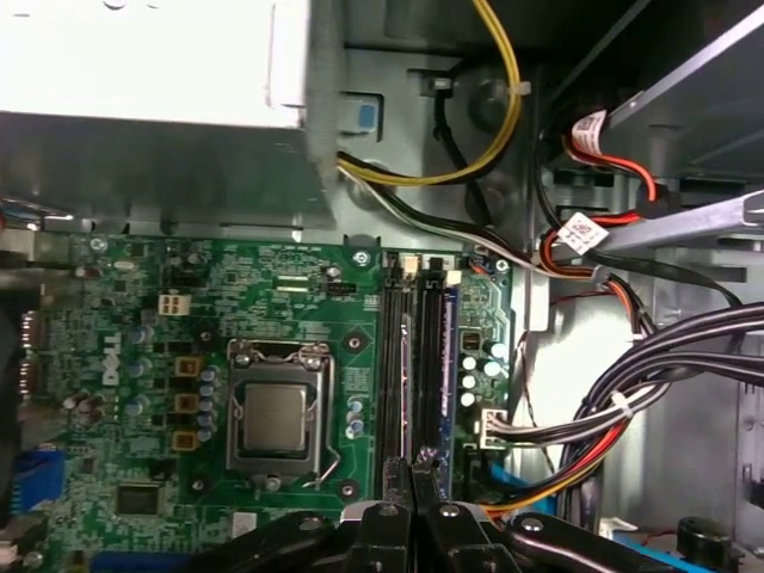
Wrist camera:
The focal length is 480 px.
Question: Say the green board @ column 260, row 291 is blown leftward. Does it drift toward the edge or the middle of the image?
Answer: the edge

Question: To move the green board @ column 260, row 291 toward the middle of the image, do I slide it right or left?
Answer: right

